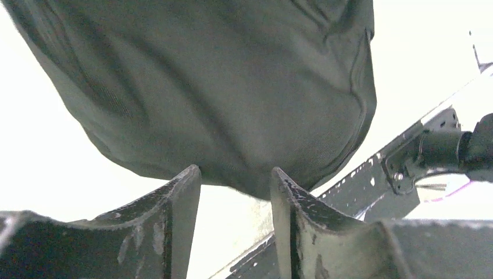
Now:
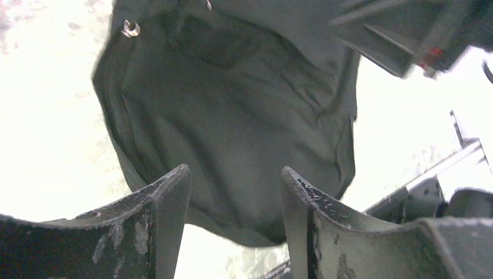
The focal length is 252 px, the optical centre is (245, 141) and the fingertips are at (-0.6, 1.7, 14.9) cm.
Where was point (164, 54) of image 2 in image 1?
out of view
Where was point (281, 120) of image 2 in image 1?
[281, 42]
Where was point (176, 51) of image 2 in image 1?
out of view
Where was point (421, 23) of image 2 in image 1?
out of view
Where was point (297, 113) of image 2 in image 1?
[300, 32]
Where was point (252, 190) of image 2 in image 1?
[258, 130]
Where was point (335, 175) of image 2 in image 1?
[355, 104]
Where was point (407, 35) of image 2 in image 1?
out of view
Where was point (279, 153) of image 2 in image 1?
[283, 83]
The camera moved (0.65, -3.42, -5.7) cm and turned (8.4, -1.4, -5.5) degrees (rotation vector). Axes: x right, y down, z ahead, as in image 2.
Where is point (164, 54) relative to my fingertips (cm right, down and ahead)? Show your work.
In image 1: out of view, so can't triangulate
Depth by eye: about 25.8 cm
Right of the camera = (x - centre x) * depth / focal length = (164 - 245) * 25.8 / 252 = -8.3 cm
Down from the camera = (y - centre y) * depth / focal length = (54 - 141) * 25.8 / 252 = -8.9 cm
From the fingertips = (right, down, depth) - fingertips = (-8.3, -8.9, 25.8) - (-0.6, 1.7, 14.9) = (-7.7, -10.6, 10.9) cm
Would closing now pinch that exact spot? no
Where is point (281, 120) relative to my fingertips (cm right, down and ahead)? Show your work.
In image 1: (281, 42)
Lens distortion: small
With the camera's turn undone = (281, 42) rotated by (-8.4, 1.4, 5.5) degrees = (293, 86)
Shift in y = 86 - 120 = -34 px
Pixels from centre = 86 - 141 = -55 px
Depth = (focal length * move down - pixels from centre * move ahead) / shift = (252 * (-3.42) - (-55) * (-5.7)) / (-34) = (-861.84 - 313.5) / (-34) = -1175.34 / (-34) = 34.6 cm
Right of the camera = (x - centre x) * depth / focal length = (281 - 245) * 34.6 / 252 = 4.9 cm
Down from the camera = (y - centre y) * depth / focal length = (120 - 141) * 34.6 / 252 = -2.9 cm
From the fingertips = (right, down, depth) - fingertips = (4.9, -2.9, 34.6) - (-0.6, 1.7, 14.9) = (5.5, -4.6, 19.7) cm
Would closing now pinch that exact spot? no
